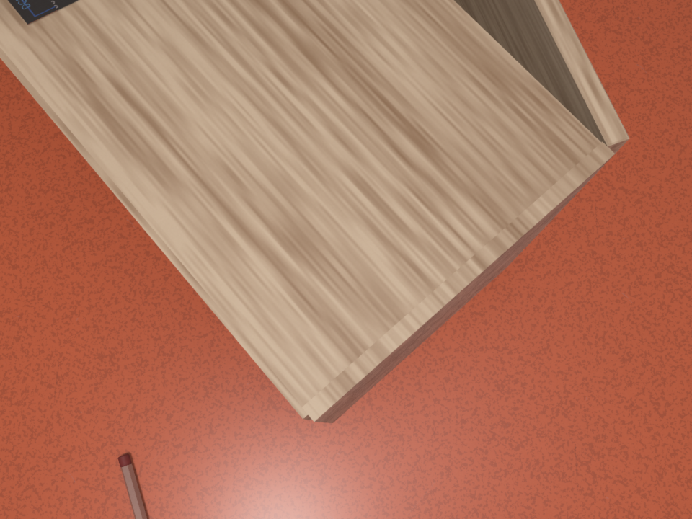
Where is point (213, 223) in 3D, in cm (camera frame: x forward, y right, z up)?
(39.3, -7.5, 2.0)

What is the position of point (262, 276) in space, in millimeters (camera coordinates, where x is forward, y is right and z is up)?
(386, -46, -9)

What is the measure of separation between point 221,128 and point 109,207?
34.4 cm

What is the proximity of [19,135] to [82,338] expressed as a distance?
228 mm

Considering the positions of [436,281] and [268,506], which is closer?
[436,281]

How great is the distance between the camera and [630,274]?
2.237 ft

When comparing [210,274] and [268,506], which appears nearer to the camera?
[210,274]

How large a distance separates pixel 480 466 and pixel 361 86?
391 millimetres

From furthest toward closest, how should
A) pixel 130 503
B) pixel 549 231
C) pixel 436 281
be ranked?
pixel 549 231 > pixel 130 503 > pixel 436 281

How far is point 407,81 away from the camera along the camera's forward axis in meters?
0.411

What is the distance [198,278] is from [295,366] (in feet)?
0.239

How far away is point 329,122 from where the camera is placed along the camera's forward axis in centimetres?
40.6

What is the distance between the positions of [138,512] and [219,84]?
0.411 meters

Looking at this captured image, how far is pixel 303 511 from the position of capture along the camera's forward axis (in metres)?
0.636

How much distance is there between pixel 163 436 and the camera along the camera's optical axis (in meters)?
0.653

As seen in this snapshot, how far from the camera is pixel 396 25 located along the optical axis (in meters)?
0.420

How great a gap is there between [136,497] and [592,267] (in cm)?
48.1

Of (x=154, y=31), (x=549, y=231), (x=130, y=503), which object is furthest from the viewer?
(x=549, y=231)

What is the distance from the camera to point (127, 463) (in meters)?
0.639

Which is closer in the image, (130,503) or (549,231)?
(130,503)

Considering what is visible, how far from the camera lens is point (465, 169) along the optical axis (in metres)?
0.398

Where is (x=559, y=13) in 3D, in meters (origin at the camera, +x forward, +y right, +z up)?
(0.420, 0.128, 0.148)

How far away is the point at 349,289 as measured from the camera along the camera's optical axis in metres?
0.383
